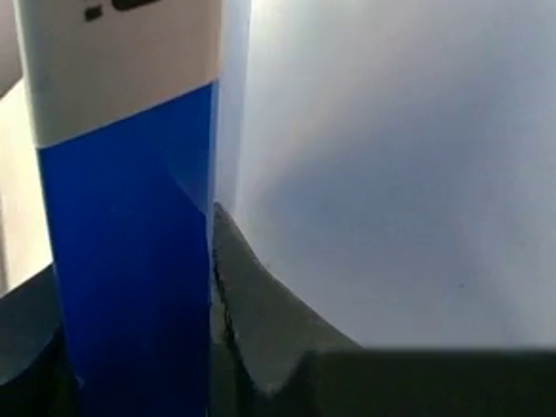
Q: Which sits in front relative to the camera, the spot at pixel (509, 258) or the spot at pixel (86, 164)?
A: Looks like the spot at pixel (86, 164).
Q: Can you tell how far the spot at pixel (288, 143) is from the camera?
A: That's 392 mm.
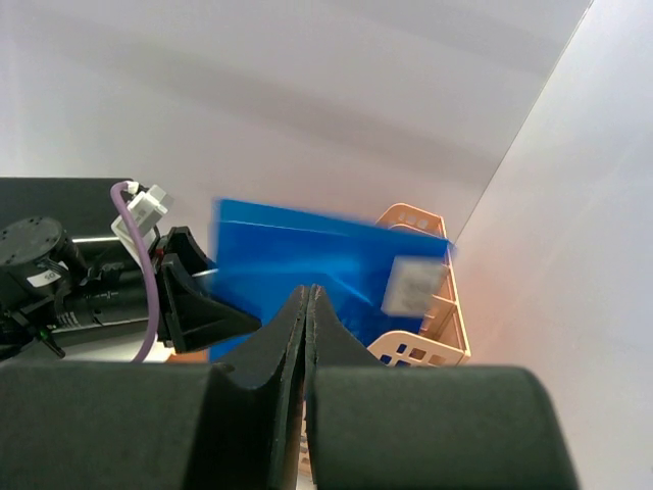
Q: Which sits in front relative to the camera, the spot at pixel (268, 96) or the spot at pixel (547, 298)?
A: Looks like the spot at pixel (547, 298).
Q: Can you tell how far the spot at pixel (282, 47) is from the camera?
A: That's 620 mm.
